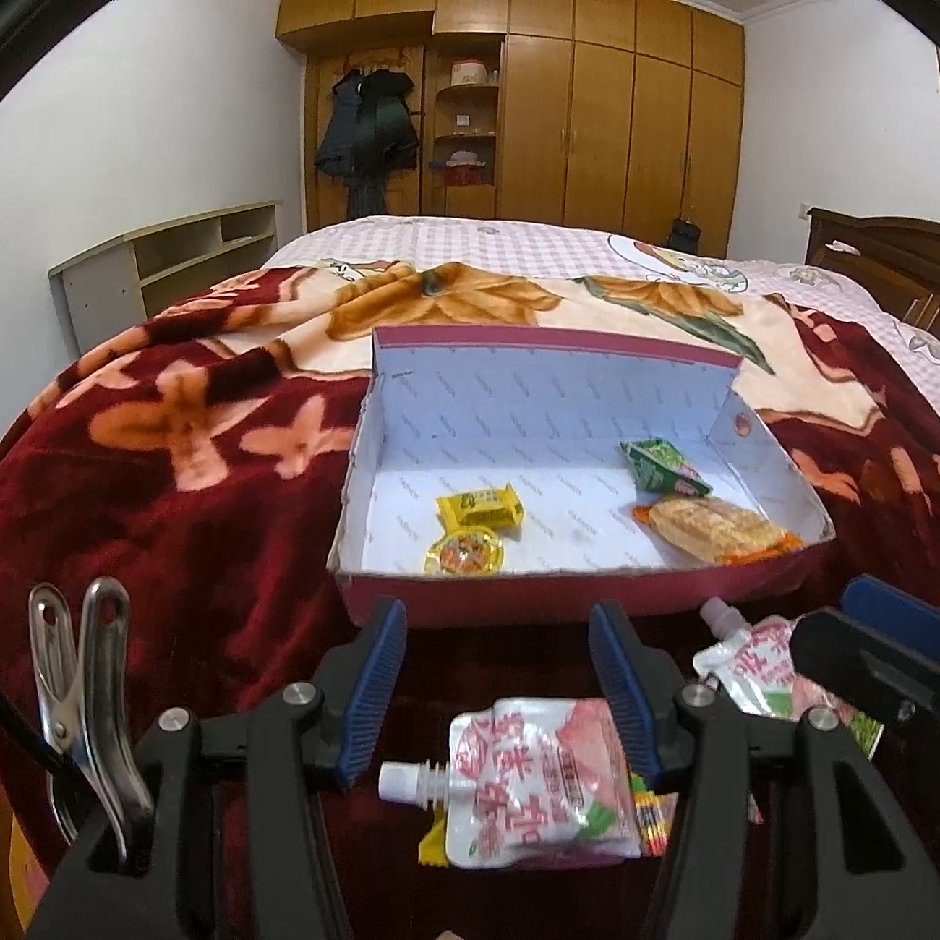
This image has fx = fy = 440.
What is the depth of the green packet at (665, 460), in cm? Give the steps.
Actual size ≈ 3.5 cm
Edge pixels: (664, 495), (667, 440)
Size in the image = sqrt((667 - 664)^2 + (495 - 440)^2) = 55 px
Distance = focal length * actual size / size in the image = 440 * 3.5 / 55 = 28.0 cm
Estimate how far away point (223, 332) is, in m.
0.375
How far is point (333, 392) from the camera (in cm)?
36.0
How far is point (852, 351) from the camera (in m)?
0.575
